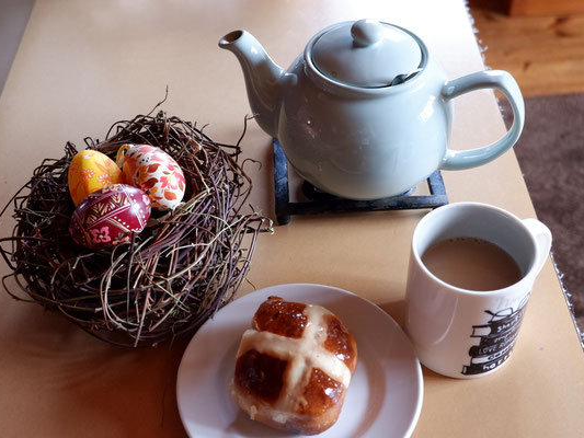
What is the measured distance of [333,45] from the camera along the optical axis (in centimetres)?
58

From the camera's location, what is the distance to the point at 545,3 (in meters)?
1.85

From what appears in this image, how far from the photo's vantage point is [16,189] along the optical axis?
74cm

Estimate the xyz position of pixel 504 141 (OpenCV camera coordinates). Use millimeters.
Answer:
(209, -76, 611)

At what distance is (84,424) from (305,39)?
65cm

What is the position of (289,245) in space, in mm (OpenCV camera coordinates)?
(-2, 29, 668)

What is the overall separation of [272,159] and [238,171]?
0.46 feet

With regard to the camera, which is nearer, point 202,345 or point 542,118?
point 202,345

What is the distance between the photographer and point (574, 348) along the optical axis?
567 mm

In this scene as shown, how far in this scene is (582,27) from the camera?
1829 millimetres

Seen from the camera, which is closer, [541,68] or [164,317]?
[164,317]

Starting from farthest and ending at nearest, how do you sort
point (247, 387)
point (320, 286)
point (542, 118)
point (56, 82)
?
point (542, 118), point (56, 82), point (320, 286), point (247, 387)

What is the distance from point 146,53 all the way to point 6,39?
0.67ft

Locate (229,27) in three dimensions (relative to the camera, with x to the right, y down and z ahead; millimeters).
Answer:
(-100, -306, 983)

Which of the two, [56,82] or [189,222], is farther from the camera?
[56,82]

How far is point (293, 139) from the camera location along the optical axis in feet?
1.98

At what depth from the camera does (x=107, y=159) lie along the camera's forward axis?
586 mm

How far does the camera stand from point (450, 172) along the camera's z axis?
731 mm

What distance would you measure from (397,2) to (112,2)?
48cm

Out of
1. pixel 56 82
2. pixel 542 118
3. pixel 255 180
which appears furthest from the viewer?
pixel 542 118

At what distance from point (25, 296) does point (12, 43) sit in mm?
480

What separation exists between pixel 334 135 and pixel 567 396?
0.31m

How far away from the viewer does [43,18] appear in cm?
102
